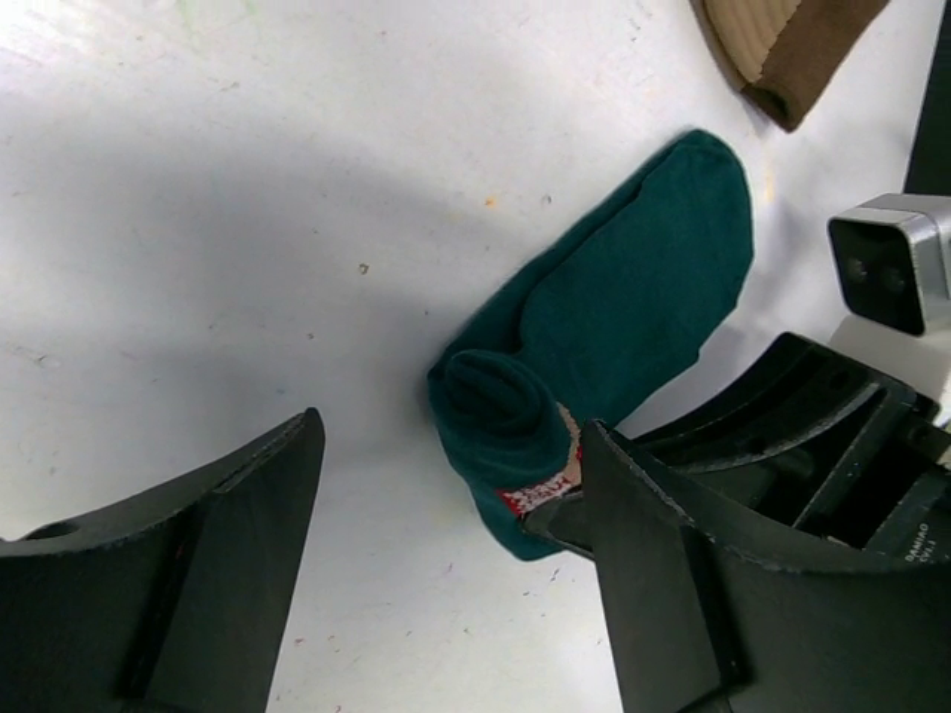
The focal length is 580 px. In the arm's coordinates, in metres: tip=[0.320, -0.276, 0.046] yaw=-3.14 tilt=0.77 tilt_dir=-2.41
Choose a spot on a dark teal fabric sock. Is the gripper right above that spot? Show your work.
Dark teal fabric sock: at (612, 311)
Going straight down, the gripper lands at: (387, 382)
Error right in the image ≈ 0.088 m
Error up in the image ≈ 0.009 m
Image right, in the arm's axes = (cos(yaw), sin(yaw)) = (cos(-3.14), sin(-3.14)) = (-1.000, -0.002)
Image up, in the arm's axes = (-sin(yaw), cos(yaw)) = (0.002, -1.000)
Move = error right × image right + error up × image up = 0.088 × (-1.000, -0.002) + 0.009 × (0.002, -1.000) = (-0.088, -0.009) m
Goal = tip + move = (0.320, -0.276) + (-0.088, -0.009) = (0.232, -0.285) m
Distance to move = √((-0.088)² + (-0.009)²) = 0.088 m
Lined up (within 0.02 m)? 0.088 ≥ 0.02, so no
